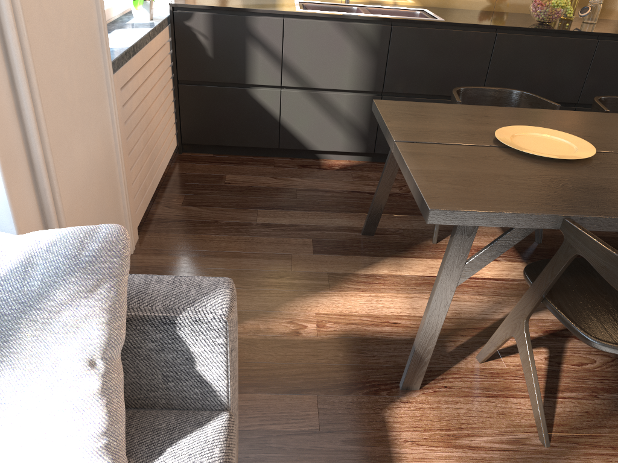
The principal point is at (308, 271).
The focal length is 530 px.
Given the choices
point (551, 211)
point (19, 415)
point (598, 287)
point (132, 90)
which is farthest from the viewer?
point (132, 90)

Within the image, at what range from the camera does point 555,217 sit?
1.49 m

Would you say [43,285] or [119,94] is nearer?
[43,285]

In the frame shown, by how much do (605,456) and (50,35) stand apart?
2.06 meters

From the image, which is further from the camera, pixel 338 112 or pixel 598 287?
pixel 338 112

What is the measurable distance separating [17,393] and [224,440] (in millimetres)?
408

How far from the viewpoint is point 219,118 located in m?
3.36

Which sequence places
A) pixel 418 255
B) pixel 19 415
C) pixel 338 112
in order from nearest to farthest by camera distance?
1. pixel 19 415
2. pixel 418 255
3. pixel 338 112

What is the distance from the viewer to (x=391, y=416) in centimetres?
172

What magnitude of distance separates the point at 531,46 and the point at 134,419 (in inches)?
124

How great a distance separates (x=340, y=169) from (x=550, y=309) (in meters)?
2.06

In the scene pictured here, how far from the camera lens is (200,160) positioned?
11.2 ft

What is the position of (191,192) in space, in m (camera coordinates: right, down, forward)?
(-0.67, -0.45, 3.01)

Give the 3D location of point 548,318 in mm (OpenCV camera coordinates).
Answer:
(997, 194, 2224)

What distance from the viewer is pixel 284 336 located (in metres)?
2.01

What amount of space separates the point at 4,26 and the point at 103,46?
2.54 feet

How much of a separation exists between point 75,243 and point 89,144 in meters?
1.08

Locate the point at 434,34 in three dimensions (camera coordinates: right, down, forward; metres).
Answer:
(0.74, -1.40, 3.14)

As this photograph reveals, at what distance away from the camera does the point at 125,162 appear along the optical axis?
2.27 m

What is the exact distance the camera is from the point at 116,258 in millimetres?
930

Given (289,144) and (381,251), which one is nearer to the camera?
(381,251)

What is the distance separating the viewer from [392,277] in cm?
240

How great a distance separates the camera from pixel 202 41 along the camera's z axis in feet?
10.2
